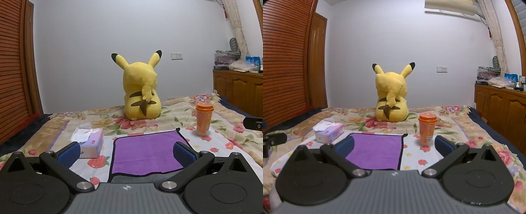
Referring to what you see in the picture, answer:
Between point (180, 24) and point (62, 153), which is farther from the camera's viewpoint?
point (180, 24)

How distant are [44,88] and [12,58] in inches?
47.96

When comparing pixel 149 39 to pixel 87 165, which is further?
pixel 149 39

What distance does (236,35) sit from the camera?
1416mm

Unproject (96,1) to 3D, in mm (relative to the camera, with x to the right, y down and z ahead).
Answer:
(-468, -1436, 1523)

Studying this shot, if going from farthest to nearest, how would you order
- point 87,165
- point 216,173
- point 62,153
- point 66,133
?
point 66,133 → point 87,165 → point 62,153 → point 216,173

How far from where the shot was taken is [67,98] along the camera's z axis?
1.829m

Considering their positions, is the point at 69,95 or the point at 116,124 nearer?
the point at 116,124

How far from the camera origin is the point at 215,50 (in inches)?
70.48

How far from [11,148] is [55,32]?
1.711 m

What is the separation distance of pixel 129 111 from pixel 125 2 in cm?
159.1

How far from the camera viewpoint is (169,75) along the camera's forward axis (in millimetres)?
1874

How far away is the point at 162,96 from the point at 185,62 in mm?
590

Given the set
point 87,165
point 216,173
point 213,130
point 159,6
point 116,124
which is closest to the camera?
point 216,173

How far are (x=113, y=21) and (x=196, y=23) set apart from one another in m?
1.184

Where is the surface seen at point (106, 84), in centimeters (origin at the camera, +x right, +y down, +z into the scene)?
(-32.1, -29.5, 183.0)

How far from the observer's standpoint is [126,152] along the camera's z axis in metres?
0.508

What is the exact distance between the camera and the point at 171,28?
170.8 cm

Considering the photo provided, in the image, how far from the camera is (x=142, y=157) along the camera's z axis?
0.470 metres

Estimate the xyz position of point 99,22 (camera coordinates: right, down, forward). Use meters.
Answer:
(-0.413, -1.105, 1.613)

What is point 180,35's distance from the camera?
5.692 feet

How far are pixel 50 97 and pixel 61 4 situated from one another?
1.369 metres

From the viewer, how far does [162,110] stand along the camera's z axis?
1024 mm
